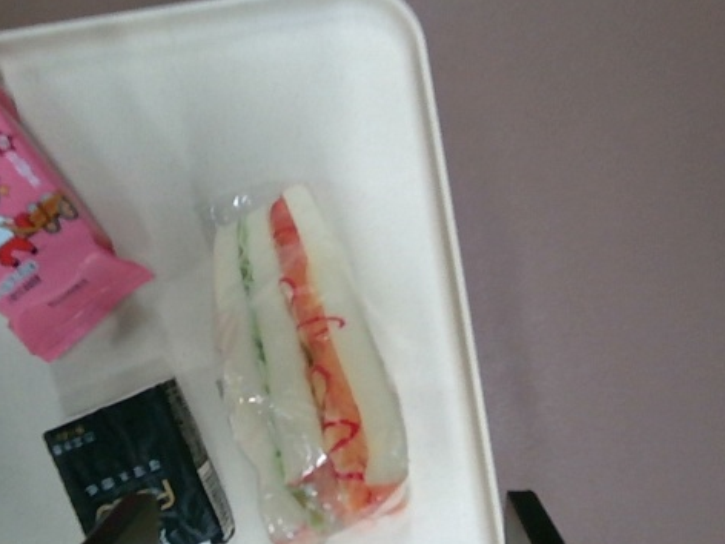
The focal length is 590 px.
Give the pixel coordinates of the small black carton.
(142, 474)
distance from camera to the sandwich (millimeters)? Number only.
210
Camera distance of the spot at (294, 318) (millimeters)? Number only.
216
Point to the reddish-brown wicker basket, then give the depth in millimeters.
Reddish-brown wicker basket not found.
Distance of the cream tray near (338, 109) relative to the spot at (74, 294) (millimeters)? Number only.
138
